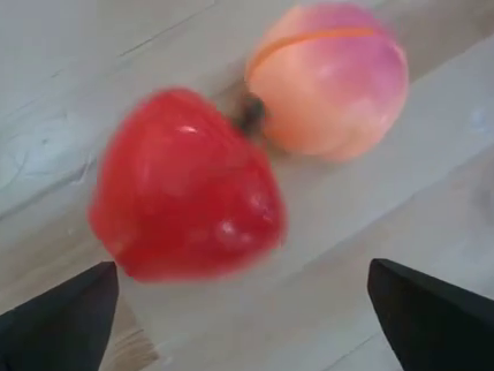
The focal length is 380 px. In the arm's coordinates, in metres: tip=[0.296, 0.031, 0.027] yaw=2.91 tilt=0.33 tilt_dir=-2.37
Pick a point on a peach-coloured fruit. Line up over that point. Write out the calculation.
Peach-coloured fruit: at (333, 78)
Where the gripper would land: (238, 268)
Offset right in the image: about 0.029 m
Offset up in the image: about 0.058 m
Image right, in the arm's axes = (cos(yaw), sin(yaw)) = (cos(2.91), sin(2.91)) = (-0.973, 0.230)
Image up, in the arm's axes = (-sin(yaw), cos(yaw)) = (-0.230, -0.973)
Move = offset right * image right + offset up * image up = 0.029 * (-0.973, 0.230) + 0.058 * (-0.230, -0.973) = (-0.042, -0.050) m
Goal = tip + move = (0.296, 0.031) + (-0.042, -0.050) = (0.254, -0.019) m
Distance to move = sqrt((-0.042)^2 + (-0.050)^2) = 0.065 m
Lined up before the move (within 0.02 m)? 0.065 >= 0.02, so no
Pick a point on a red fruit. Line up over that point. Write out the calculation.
Red fruit: at (185, 190)
Where the gripper would land: (238, 268)
Offset right in the image: about -0.017 m
Offset up in the image: about 0.024 m
Image right, in the arm's axes = (cos(yaw), sin(yaw)) = (cos(2.91), sin(2.91)) = (-0.973, 0.230)
Image up, in the arm's axes = (-sin(yaw), cos(yaw)) = (-0.230, -0.973)
Move = offset right * image right + offset up * image up = -0.017 * (-0.973, 0.230) + 0.024 * (-0.230, -0.973) = (0.011, -0.027) m
Goal = tip + move = (0.296, 0.031) + (0.011, -0.027) = (0.307, 0.004) m
Distance to move = sqrt(0.011^2 + (-0.027)^2) = 0.029 m
Lined up before the move (within 0.02 m)? 0.029 >= 0.02, so no
